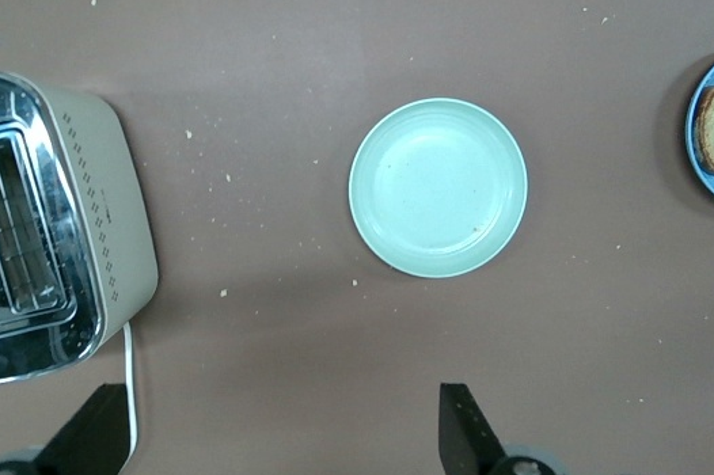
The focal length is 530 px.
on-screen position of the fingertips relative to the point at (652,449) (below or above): above
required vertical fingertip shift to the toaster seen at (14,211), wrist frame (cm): up: 2.6
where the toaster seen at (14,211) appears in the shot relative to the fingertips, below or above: above
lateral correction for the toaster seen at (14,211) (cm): left: 24.1
